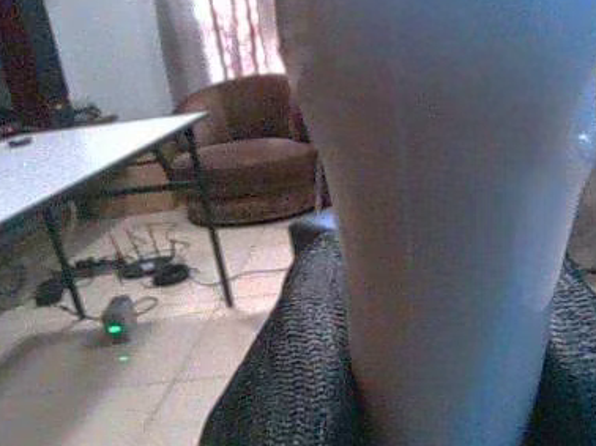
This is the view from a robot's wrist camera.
I'd like the distance from the camera to the spot at pixel [284, 364]. 6.6 cm
What's the depth to the spot at pixel [398, 382]? 6.0 cm
I want to know how far the spot at pixel [450, 415] is from the camera. 6.0 cm
Looking at this photo, what's the depth of the spot at pixel [551, 333]? 6.9 cm
Depth estimate for the spot at pixel [270, 388], please. 6.5 cm
Estimate the true distance between the spot at pixel [284, 364] and the spot at pixel [360, 391]. 0.8 cm
